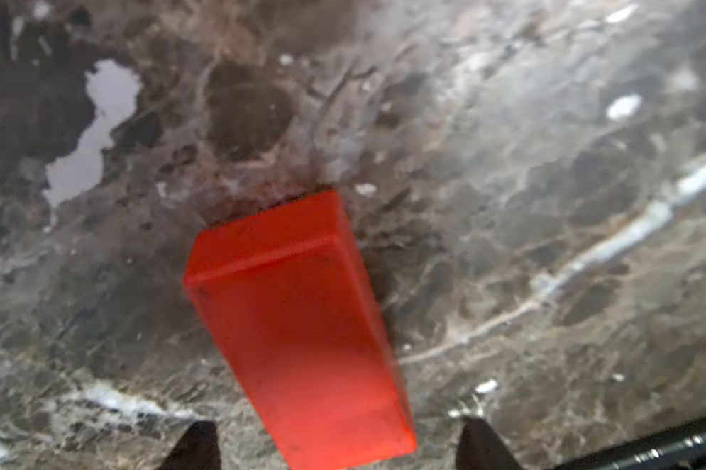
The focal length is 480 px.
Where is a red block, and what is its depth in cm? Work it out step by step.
Pixel: (278, 286)
Endpoints: (231, 367), (380, 317)
Size in pixels = sqrt((380 - 231)**2 + (367 - 317)**2) = 157 px
True size ~ 3.0 cm
Depth = focal length * true size / size in pixels = 480 * 3.0 / 157 = 9.2 cm
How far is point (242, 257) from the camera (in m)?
0.083
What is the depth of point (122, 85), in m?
0.081
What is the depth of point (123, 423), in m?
0.121
